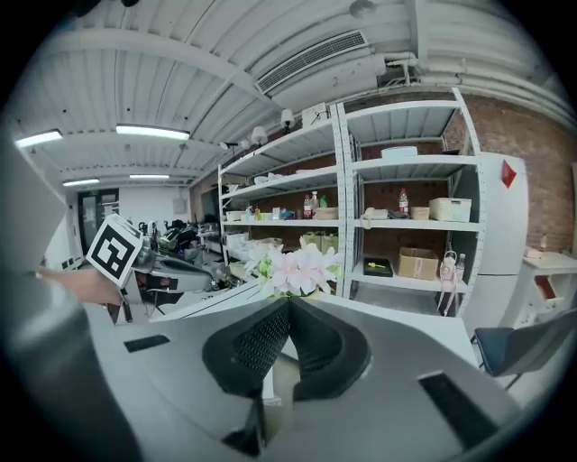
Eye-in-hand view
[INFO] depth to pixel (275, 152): 1.523 metres
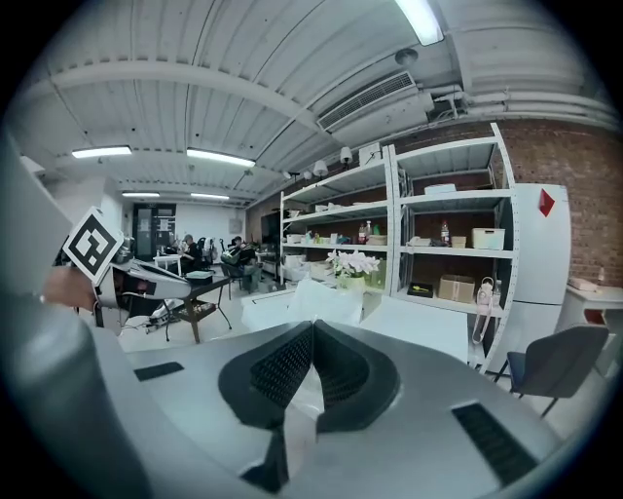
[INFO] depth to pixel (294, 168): 3.414 metres
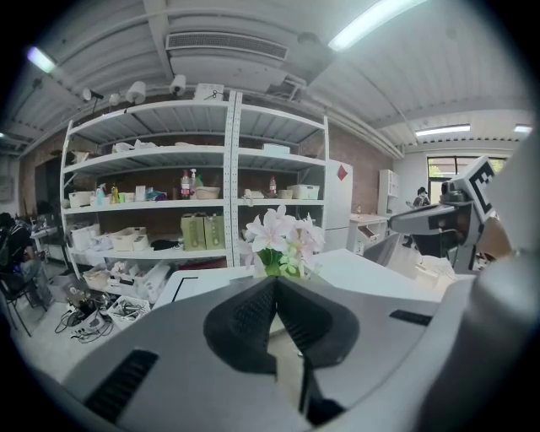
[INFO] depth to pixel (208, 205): 0.923 metres
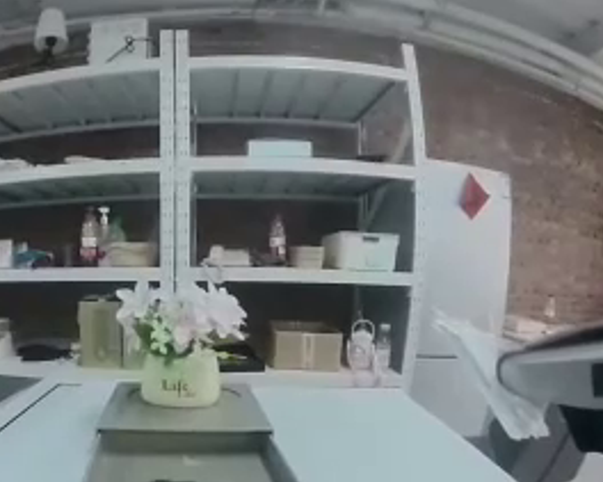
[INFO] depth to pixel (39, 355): 1.157 metres
